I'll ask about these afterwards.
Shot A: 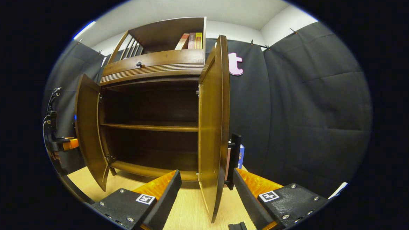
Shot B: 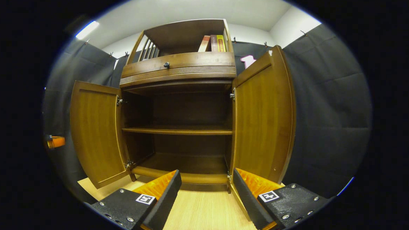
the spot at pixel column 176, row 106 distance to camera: 81 cm
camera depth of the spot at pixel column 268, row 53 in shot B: 17 cm
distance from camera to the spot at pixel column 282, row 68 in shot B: 14 cm
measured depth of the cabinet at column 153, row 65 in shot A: 41 cm
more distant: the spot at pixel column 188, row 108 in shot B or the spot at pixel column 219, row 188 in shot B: the spot at pixel column 188, row 108 in shot B
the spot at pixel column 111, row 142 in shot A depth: 51 cm
